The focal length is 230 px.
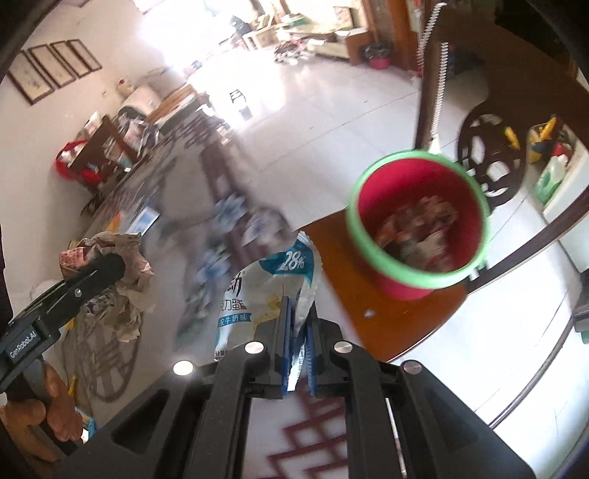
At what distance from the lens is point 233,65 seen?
3.030 m

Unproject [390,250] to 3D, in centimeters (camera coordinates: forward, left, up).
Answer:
(44.1, -19.5, -0.4)

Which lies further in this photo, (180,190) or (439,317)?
(439,317)

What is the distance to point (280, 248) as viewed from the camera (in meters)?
0.270

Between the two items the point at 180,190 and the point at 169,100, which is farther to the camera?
the point at 169,100

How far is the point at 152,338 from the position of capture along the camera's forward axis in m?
0.282

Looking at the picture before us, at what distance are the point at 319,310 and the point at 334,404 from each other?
3.99 inches

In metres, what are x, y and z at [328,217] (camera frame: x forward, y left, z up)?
(0.646, -0.096, 0.091)

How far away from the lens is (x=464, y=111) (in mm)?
1136

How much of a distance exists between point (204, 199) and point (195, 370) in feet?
1.116

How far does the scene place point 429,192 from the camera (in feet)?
1.297

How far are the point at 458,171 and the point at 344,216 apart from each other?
360 millimetres

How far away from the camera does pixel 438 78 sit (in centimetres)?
29.3

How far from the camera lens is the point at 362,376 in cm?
6.4

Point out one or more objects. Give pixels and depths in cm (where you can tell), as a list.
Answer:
- blue-and-white snack bag (265,291)
- wooden chair seat (387,306): 50.7 cm

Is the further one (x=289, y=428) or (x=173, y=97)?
(x=173, y=97)

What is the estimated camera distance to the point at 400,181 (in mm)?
402

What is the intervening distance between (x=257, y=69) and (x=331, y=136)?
230.7cm
